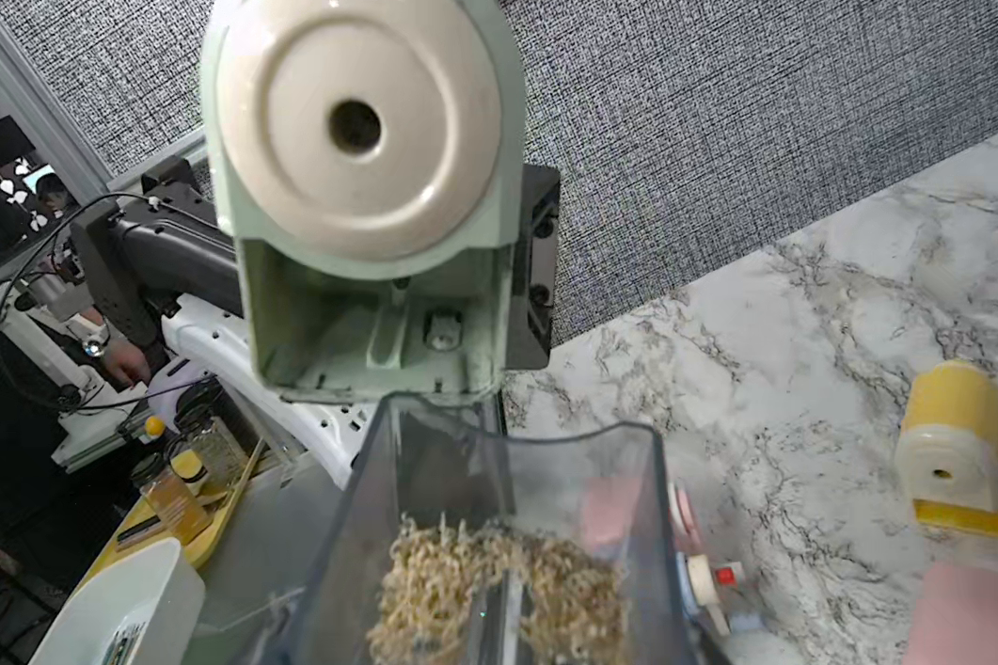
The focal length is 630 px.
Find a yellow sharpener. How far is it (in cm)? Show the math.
Location: (950, 457)
Edges: (953, 361), (953, 528)
Apparent span = 528 - 361 = 167 px
Actual span: about 9.8 cm
Distance from the camera = focal length * actual span / apparent span = 630 * 9.8 / 167 = 37.0 cm
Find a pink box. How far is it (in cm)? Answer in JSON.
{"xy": [988, 657], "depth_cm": 27.7}
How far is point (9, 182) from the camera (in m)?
0.806
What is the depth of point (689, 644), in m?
0.088
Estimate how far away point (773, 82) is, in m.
0.731
